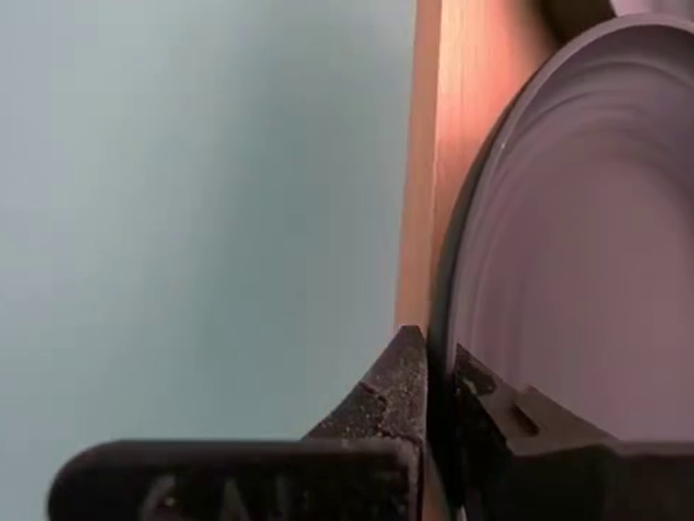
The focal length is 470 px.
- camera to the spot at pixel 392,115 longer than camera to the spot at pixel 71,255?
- yes
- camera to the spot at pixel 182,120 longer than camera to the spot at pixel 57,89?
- yes
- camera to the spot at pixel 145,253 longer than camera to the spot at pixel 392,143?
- no
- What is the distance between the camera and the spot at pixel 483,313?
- 0.123 m
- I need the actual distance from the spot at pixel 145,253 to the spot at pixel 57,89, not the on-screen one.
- 0.078 m
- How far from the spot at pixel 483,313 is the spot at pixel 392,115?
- 0.237 m
